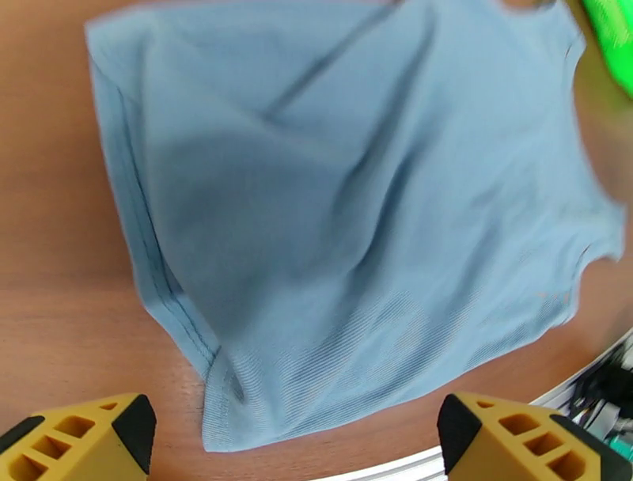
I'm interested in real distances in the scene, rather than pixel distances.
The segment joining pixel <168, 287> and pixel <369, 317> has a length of 11.8 centimeters.
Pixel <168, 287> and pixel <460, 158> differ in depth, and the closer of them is pixel <168, 287>.
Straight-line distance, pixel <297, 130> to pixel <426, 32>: 12.6 centimeters.
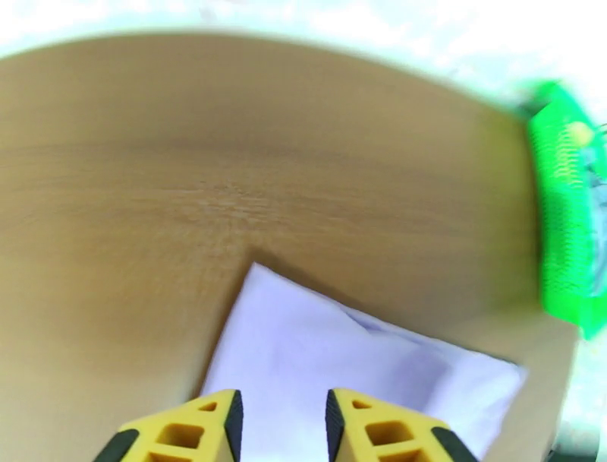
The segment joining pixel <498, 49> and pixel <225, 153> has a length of 34.8 centimeters.
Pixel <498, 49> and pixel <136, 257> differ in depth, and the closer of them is pixel <136, 257>.
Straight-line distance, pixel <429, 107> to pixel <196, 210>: 25.7 centimeters.
